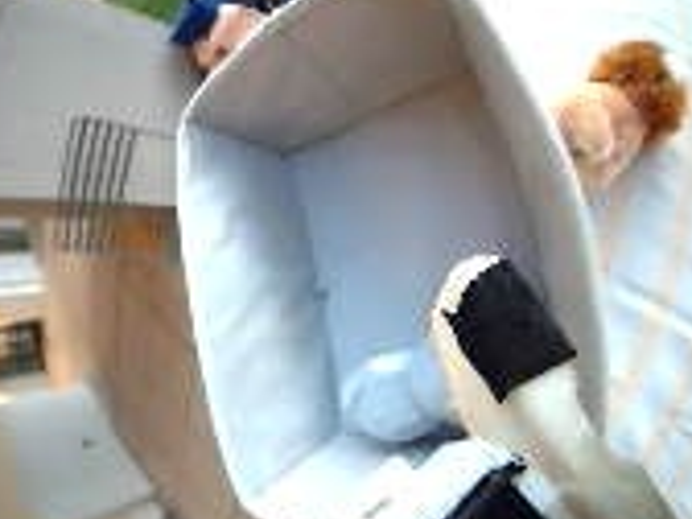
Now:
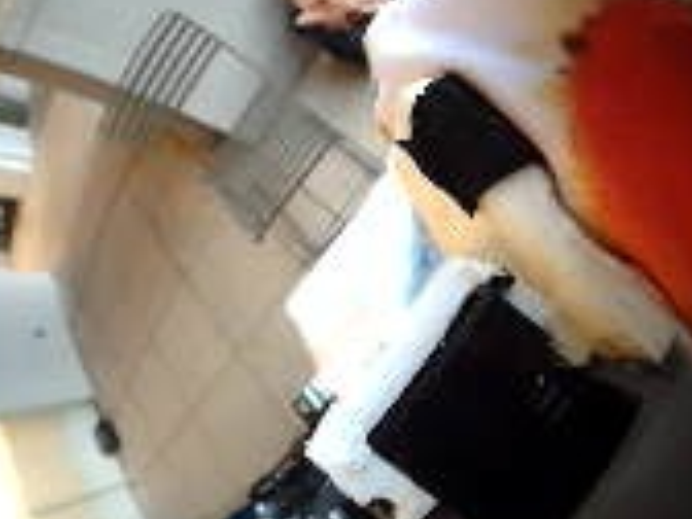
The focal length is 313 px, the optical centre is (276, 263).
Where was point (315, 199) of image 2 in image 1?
hidden
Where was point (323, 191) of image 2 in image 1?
hidden
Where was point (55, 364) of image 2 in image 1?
[109, 469]
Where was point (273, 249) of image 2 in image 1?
hidden
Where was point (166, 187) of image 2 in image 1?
[157, 274]
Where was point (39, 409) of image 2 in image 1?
[103, 516]
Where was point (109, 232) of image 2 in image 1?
[122, 331]
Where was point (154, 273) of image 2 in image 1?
[170, 359]
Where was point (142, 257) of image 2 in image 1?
[155, 347]
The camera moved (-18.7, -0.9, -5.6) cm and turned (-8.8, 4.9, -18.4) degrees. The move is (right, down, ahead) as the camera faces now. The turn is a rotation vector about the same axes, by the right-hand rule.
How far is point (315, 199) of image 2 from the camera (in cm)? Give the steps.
In image 1: hidden, so can't triangulate
Depth ~ 139.3 cm
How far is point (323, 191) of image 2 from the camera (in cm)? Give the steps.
In image 1: hidden, so can't triangulate
Depth ~ 137.2 cm
